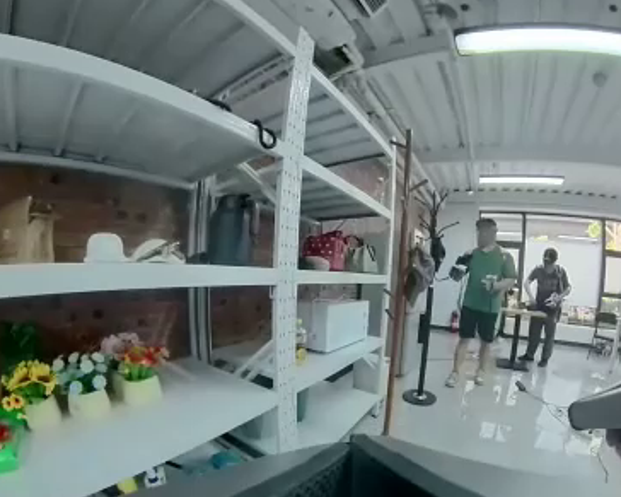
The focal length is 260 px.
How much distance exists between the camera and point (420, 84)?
7.359 ft

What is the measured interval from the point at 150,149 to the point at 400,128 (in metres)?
2.989

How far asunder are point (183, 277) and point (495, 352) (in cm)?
410.8

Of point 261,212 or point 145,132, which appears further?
point 261,212

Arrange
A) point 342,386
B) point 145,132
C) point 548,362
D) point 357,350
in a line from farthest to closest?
point 548,362
point 342,386
point 357,350
point 145,132

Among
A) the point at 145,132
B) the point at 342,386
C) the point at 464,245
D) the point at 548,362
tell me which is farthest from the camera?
the point at 464,245

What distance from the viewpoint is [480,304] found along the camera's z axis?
218.5 centimetres

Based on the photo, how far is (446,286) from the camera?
182.03 inches

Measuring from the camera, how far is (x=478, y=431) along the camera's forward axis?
1216 mm

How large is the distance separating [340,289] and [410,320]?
75.9 centimetres

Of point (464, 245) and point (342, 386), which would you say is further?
point (464, 245)

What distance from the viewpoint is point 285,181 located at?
34.41 inches

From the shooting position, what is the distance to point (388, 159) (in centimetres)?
168.3

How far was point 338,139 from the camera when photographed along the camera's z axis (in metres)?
1.585

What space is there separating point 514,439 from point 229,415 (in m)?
1.786

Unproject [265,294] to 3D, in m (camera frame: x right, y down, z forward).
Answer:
(-0.292, 0.286, 1.635)

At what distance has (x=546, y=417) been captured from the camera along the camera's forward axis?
47.80 inches

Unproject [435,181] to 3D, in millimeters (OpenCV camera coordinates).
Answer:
(2256, -1320, 4517)

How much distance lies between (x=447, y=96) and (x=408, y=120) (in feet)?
1.932

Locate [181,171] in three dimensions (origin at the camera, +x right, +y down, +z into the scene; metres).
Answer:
(-0.519, -0.325, 1.040)

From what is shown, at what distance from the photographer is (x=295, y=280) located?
89.9cm

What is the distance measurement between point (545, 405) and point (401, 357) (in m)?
1.440

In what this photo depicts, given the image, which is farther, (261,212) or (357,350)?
(261,212)
